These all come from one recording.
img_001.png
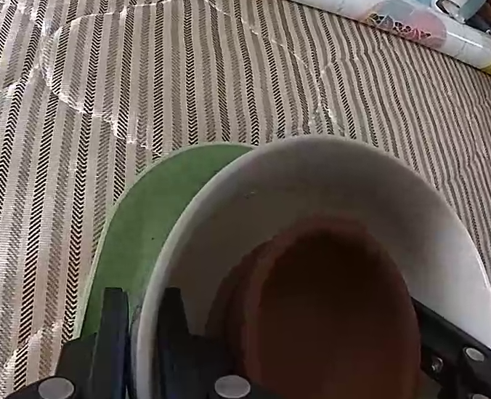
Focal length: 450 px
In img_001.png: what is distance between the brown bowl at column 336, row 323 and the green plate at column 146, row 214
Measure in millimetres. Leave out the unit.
66
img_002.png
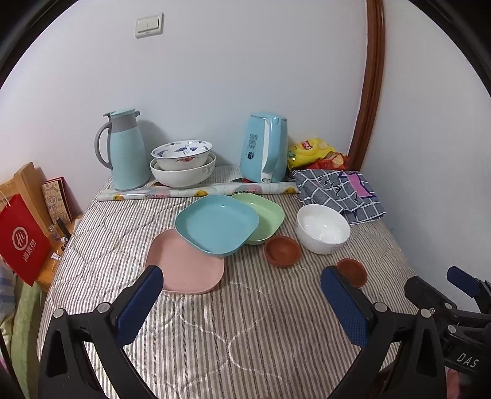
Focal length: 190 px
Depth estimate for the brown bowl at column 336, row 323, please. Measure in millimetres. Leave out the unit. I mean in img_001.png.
129
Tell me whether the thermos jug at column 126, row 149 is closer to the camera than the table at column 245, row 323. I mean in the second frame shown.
no
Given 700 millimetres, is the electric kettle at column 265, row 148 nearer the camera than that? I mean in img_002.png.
yes
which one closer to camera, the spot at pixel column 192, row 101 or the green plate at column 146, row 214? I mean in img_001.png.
green plate at column 146, row 214
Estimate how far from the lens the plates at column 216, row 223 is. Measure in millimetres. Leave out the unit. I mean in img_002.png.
373
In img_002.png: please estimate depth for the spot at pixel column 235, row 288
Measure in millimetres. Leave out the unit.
305
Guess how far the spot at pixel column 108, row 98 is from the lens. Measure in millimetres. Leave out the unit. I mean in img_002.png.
420
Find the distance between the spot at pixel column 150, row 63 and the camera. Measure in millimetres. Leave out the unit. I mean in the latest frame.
393
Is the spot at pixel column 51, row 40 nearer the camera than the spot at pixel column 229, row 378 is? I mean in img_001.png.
no
